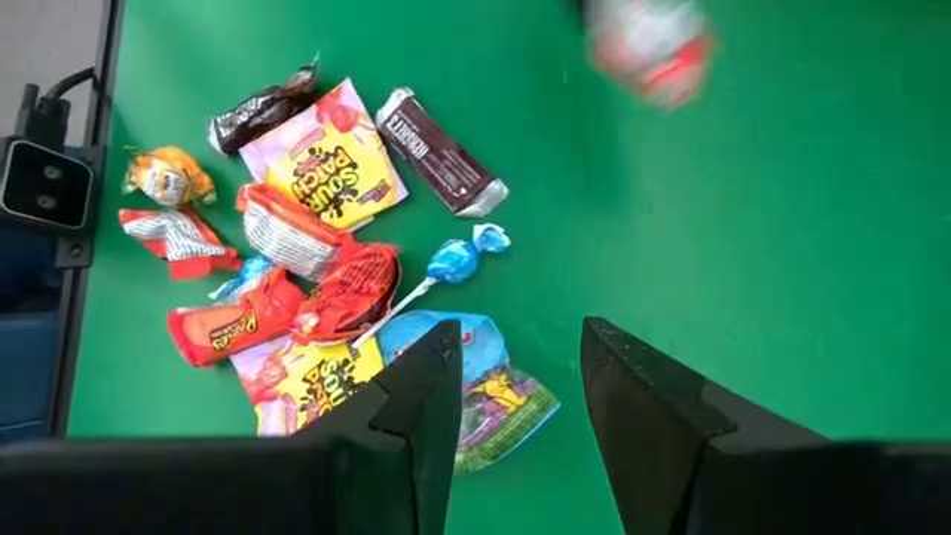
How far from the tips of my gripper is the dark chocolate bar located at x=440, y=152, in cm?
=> 17.0 cm.
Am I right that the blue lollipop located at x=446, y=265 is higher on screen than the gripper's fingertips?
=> Yes.
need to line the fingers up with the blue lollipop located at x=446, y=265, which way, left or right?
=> Left.
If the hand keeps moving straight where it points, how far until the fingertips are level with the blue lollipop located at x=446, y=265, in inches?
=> 4.9 in.
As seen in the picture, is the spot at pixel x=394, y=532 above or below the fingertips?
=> Below.
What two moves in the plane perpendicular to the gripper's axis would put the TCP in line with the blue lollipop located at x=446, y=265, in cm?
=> Left by 2.4 cm, down by 2.7 cm.
